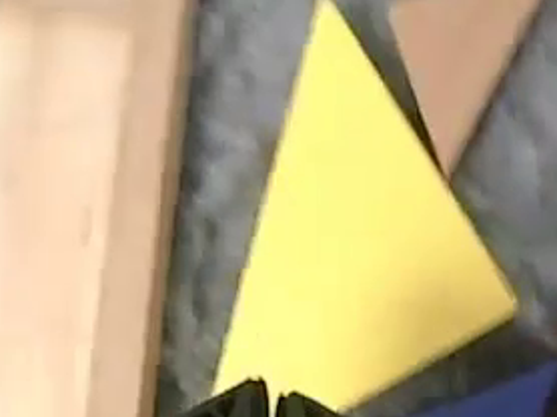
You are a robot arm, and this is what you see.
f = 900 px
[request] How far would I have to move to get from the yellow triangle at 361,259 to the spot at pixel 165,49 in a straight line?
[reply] 5.5 cm
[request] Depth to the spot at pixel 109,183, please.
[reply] 18.0 cm
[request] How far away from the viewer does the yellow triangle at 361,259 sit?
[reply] 16.5 cm
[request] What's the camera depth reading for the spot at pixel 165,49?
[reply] 17.5 cm
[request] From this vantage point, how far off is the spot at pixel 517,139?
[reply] 17.0 cm
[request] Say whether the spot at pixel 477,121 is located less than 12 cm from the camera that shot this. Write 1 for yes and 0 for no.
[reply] 0
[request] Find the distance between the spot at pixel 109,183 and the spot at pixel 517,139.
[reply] 8.0 cm
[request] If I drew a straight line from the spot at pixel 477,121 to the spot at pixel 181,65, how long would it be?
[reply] 5.8 cm
